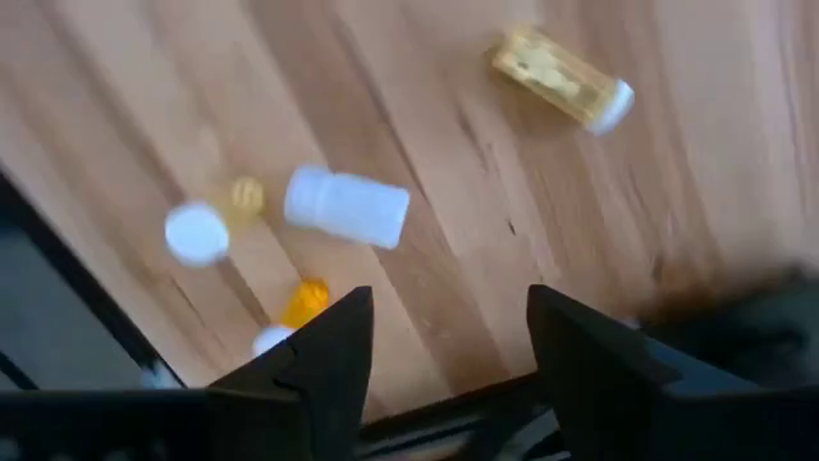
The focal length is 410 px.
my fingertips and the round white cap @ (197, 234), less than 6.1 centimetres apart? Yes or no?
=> no
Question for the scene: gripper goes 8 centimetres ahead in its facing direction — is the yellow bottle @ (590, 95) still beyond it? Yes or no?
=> yes
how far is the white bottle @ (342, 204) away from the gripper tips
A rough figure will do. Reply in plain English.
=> The gap is 10 centimetres.
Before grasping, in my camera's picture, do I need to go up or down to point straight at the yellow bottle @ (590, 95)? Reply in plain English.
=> Shift up, then it points at the yellow bottle @ (590, 95).
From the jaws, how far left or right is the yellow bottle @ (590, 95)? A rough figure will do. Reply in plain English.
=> That's 8 centimetres right.
